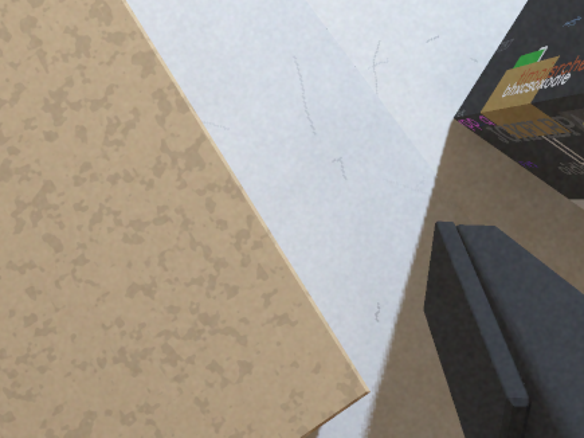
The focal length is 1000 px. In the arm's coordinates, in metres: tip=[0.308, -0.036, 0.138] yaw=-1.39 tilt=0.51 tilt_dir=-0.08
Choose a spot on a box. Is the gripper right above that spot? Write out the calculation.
Box: at (46, 222)
Going straight down, the gripper lands at: (97, 233)
Gap right in the picture ≈ -0.010 m
Gap up in the picture ≈ 0.002 m
Picture right, in the arm's axes = (cos(yaw), sin(yaw)) = (cos(-1.39), sin(-1.39)) = (0.180, -0.984)
Picture up, in the arm's axes = (-sin(yaw), cos(yaw)) = (0.984, 0.180)
Move = gap right × picture right + gap up × picture up = -0.010 × (0.180, -0.984) + 0.002 × (0.984, 0.180) = (0.000, 0.010) m
Target = tip + move = (0.308, -0.036) + (0.000, 0.010) = (0.308, -0.026) m
Distance to move = √(0.000² + 0.010²) = 0.010 m
Lined up (within 0.02 m)? 0.010 < 0.02, so yes
